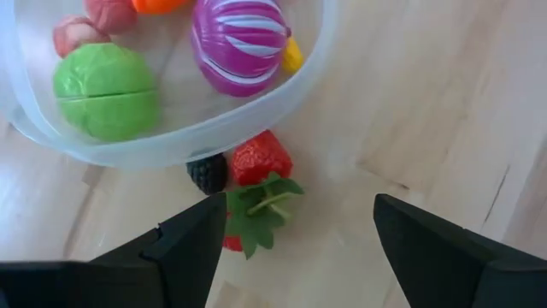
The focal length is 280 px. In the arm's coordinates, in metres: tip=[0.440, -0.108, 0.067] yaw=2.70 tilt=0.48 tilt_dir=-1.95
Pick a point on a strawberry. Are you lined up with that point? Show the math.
Strawberry: pixel (257, 162)
Spot straight below the gripper: (296, 202)
Error right in the image ≈ -0.021 m
Error up in the image ≈ 0.020 m
Image right, in the arm's axes = (cos(yaw), sin(yaw)) = (cos(2.70), sin(2.70)) = (-0.904, 0.427)
Image up, in the arm's axes = (-sin(yaw), cos(yaw)) = (-0.427, -0.904)
Move = error right · image right + error up · image up = -0.021 · (-0.904, 0.427) + 0.020 · (-0.427, -0.904) = (0.010, -0.027) m
Goal = tip + move = (0.440, -0.108) + (0.010, -0.027) = (0.450, -0.135) m
Distance to move = √(0.010² + (-0.027)²) = 0.029 m
Lined up (within 0.02 m)? 0.029 ≥ 0.02, so no
